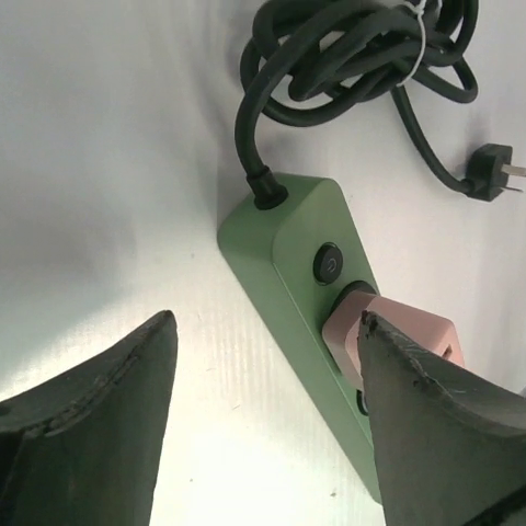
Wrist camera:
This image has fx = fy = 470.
whats the distance to the plug at (490, 169) from the gripper fingers -> Approx. 234 millimeters.
camera to the green power strip distance pls -> Approx. 164 millimeters.
